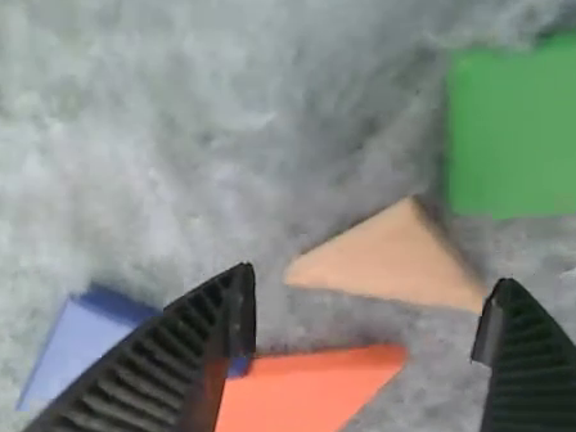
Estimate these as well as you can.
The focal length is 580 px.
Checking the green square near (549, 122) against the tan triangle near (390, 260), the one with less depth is the green square.
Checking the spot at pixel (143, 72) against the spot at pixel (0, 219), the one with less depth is the spot at pixel (143, 72).
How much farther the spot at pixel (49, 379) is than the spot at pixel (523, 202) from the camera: 3.8 centimeters.
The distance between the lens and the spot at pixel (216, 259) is 14.3 centimeters.
